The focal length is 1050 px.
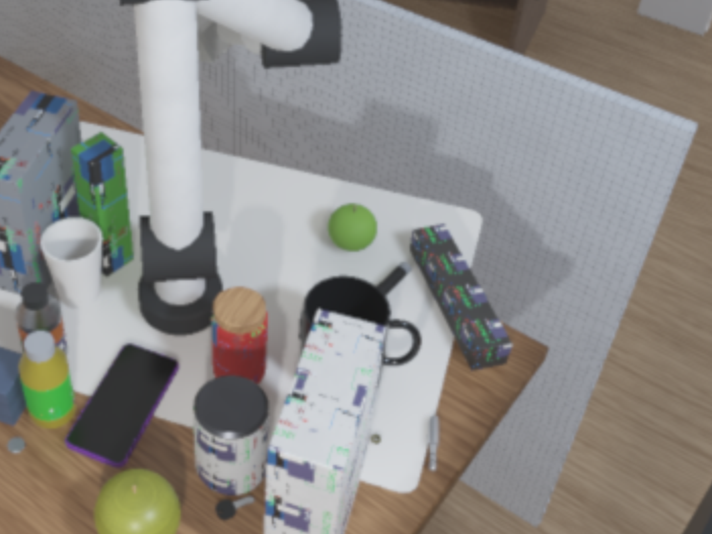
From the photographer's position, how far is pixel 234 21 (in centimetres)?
103.1

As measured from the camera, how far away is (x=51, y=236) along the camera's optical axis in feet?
3.909

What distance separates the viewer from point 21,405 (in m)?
1.117

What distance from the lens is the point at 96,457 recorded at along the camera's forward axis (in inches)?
43.00

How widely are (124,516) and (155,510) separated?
29 mm

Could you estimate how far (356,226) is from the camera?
4.232 ft

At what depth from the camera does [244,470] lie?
105.5 centimetres

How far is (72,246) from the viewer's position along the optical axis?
48.12 inches

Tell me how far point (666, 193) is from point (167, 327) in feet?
2.183

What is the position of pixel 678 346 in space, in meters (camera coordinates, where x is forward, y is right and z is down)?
(2.375, 0.653, 0.158)

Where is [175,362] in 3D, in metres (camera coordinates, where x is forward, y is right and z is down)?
(1.182, -0.203, 0.109)

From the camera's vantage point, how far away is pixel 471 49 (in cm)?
145.0

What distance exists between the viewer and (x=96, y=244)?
1.206 meters

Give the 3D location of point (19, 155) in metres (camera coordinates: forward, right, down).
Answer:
(1.115, -0.370, -0.121)
